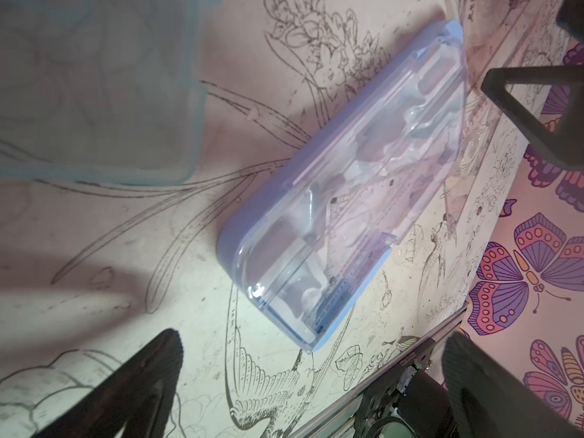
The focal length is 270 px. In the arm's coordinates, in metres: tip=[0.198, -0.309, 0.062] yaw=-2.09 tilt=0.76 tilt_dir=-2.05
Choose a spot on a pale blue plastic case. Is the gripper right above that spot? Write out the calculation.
Pale blue plastic case: pixel (306, 243)
Going straight down, the gripper lands at: (260, 291)
Offset right in the image ≈ 0.032 m
Offset up in the image ≈ 0.006 m
Image right, in the arm's axes = (cos(yaw), sin(yaw)) = (cos(-2.09), sin(-2.09)) = (-0.496, -0.868)
Image up, in the arm's axes = (-sin(yaw), cos(yaw)) = (0.868, -0.496)
Move = offset right × image right + offset up × image up = 0.032 × (-0.496, -0.868) + 0.006 × (0.868, -0.496) = (-0.011, -0.031) m
New position = tip + move = (0.198, -0.309) + (-0.011, -0.031) = (0.187, -0.340) m
Length of the move = √((-0.011)² + (-0.031)²) = 0.033 m
Lined up (within 0.02 m)? 0.033 ≥ 0.02, so no
